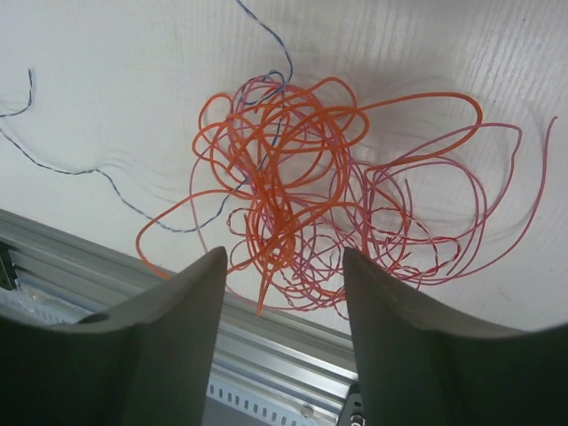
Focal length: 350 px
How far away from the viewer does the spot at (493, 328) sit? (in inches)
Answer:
Approximately 2.7 inches.
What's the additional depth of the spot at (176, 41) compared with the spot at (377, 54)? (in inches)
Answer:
by 1.2 inches
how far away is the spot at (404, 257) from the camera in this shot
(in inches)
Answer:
9.5 inches, roughly.
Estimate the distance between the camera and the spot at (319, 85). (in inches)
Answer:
That's 8.2 inches.
